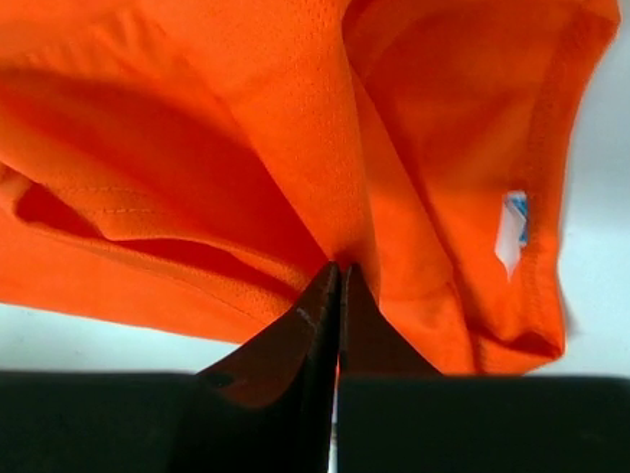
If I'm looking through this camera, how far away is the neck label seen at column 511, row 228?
19.5cm
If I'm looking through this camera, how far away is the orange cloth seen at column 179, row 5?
16.4cm
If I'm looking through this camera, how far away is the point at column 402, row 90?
17.5cm
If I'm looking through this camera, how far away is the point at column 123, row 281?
31.0cm
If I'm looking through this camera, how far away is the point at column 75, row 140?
21.1cm
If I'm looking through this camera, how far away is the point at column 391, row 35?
16.3cm
